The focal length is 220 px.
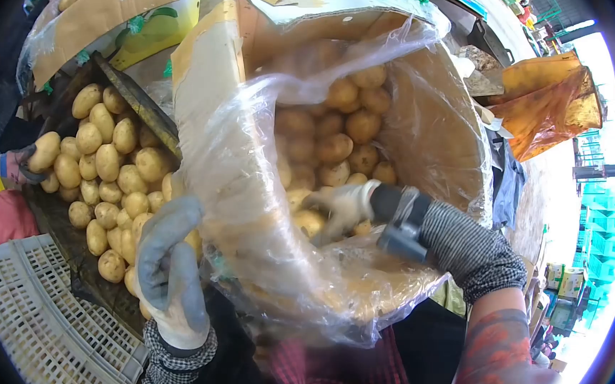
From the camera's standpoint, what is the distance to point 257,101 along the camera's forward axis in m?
0.197

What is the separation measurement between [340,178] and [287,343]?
40.0 cm

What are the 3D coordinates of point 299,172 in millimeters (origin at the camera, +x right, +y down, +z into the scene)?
(-19, -44, 504)

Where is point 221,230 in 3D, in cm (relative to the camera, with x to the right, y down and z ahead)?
(-10.2, 4.6, 24.3)

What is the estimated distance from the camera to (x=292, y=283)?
21.0 centimetres

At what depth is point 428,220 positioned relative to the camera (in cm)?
26.1

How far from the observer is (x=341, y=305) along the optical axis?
0.730 feet

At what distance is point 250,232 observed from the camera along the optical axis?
8.48 inches

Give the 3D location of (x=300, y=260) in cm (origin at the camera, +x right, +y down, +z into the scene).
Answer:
(-0.7, 6.8, 21.0)

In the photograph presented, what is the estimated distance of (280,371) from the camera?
0.293 metres

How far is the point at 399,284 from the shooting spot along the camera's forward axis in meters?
0.253

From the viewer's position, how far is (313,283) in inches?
8.45

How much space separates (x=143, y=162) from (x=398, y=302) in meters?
0.511

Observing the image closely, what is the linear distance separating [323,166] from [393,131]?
0.191 m

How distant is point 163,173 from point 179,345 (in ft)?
1.139

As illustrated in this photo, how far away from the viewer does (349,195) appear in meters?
0.330
